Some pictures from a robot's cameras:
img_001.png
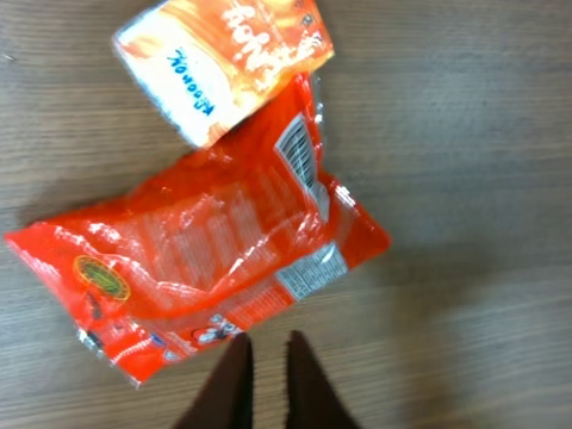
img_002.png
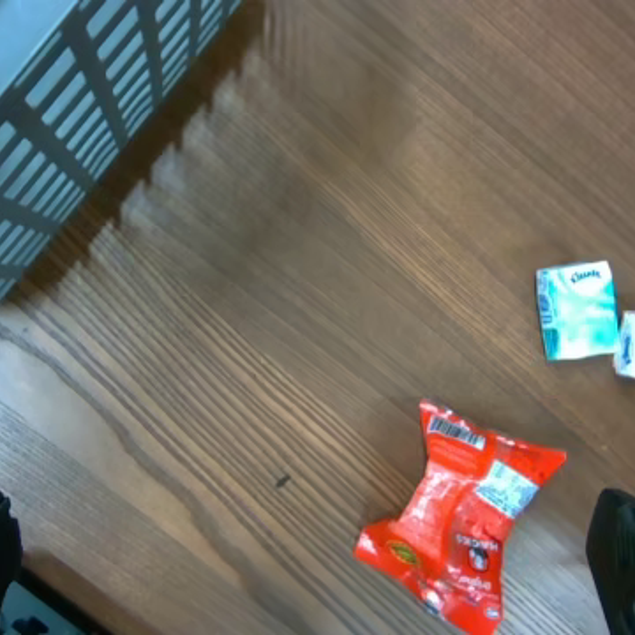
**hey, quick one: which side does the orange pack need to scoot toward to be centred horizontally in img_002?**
left

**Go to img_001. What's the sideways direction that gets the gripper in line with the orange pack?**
left

